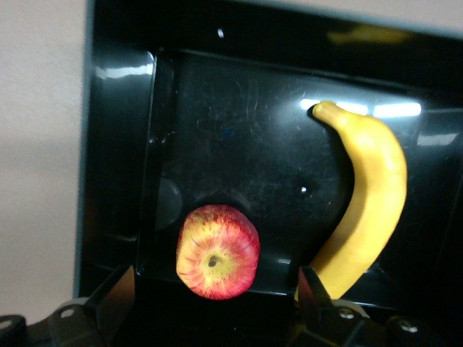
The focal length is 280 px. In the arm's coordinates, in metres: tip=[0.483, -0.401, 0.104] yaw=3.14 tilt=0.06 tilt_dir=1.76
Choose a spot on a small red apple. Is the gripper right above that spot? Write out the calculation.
Small red apple: pixel (218, 251)
Spot straight below the gripper: (219, 253)
Error right in the image ≈ -0.001 m
Error up in the image ≈ 0.000 m
Image right, in the arm's axes = (cos(yaw), sin(yaw)) = (cos(3.14), sin(3.14)) = (-1.000, 0.002)
Image up, in the arm's axes = (-sin(yaw), cos(yaw)) = (-0.002, -1.000)
Move = error right × image right + error up × image up = -0.001 × (-1.000, 0.002) + 0.000 × (-0.002, -1.000) = (0.001, 0.000) m
New position = tip + move = (0.483, -0.401) + (0.001, 0.000) = (0.484, -0.401) m
Distance to move = √(0.001² + 0.000²) = 0.001 m
Lined up (within 0.02 m)? 0.001 < 0.02, so yes
